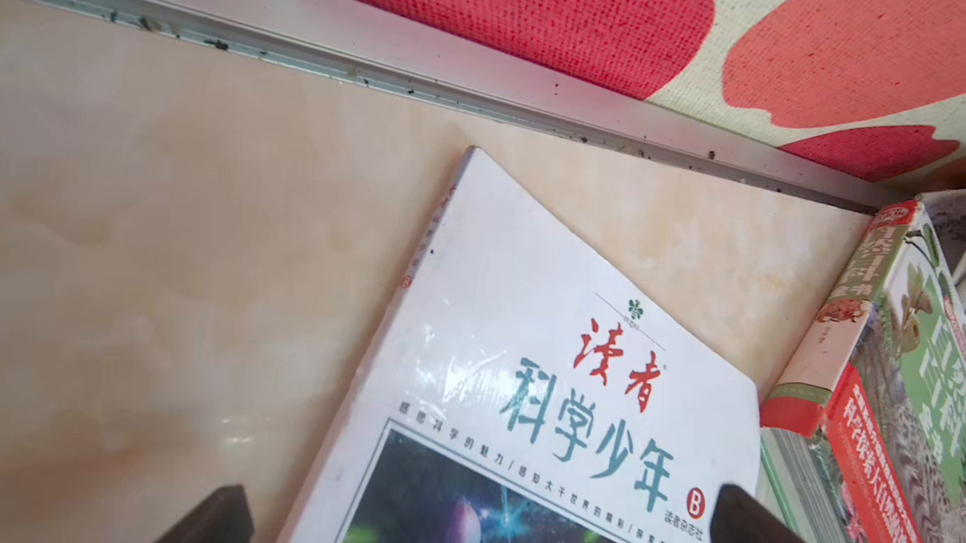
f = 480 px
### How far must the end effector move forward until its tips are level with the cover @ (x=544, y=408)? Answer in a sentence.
Along the gripper's pointing direction, the cover @ (x=544, y=408) lies ahead of the fingertips by 61 millimetres.

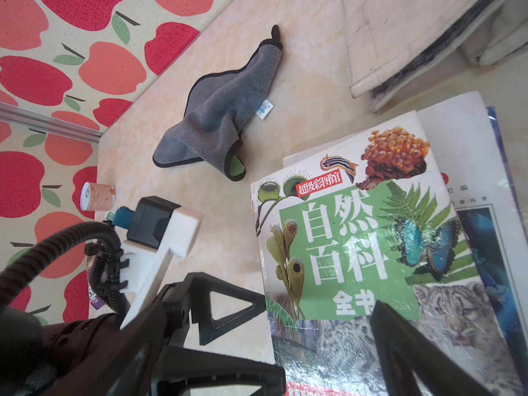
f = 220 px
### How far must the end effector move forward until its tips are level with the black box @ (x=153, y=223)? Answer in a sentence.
Along the gripper's pointing direction, the black box @ (x=153, y=223) lies ahead of the fingertips by 62 millimetres.

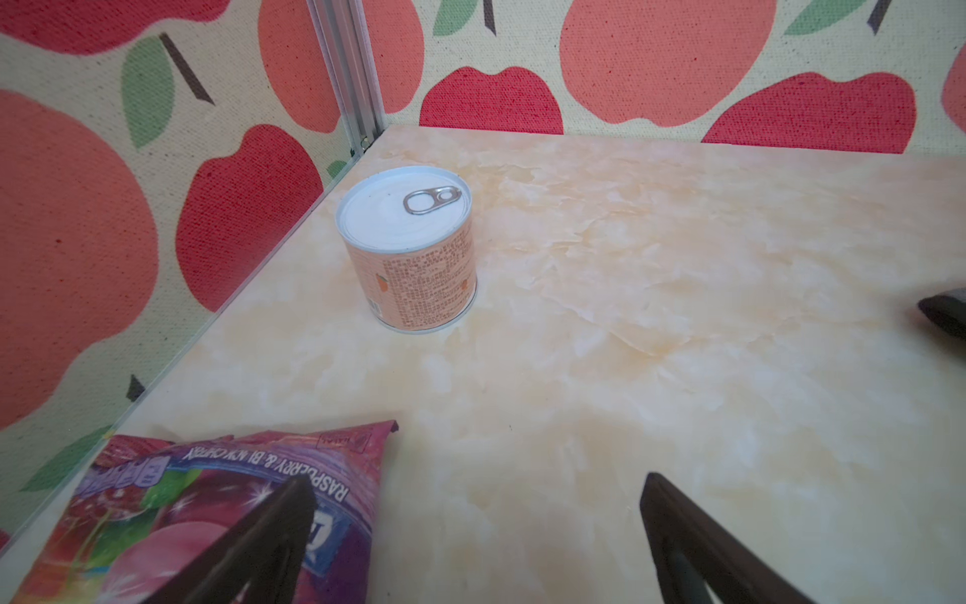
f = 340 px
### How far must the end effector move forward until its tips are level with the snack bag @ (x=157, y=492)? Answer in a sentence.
Along the gripper's pointing direction, the snack bag @ (x=157, y=492) lies ahead of the fingertips by 22 millimetres.

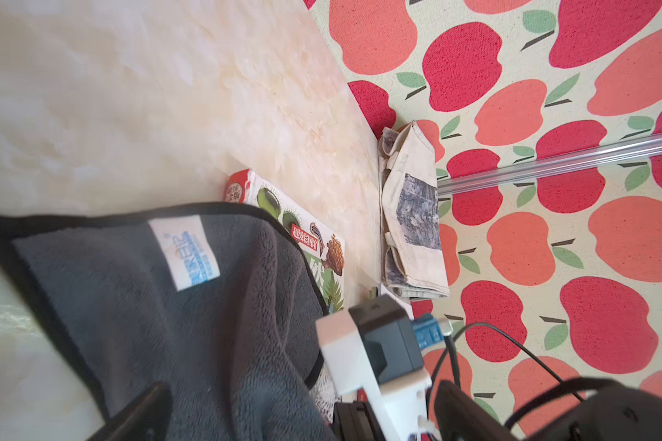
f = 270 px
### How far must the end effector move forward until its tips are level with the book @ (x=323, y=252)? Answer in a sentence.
Along the gripper's pointing direction, the book @ (x=323, y=252) lies ahead of the fingertips by 201 millimetres.

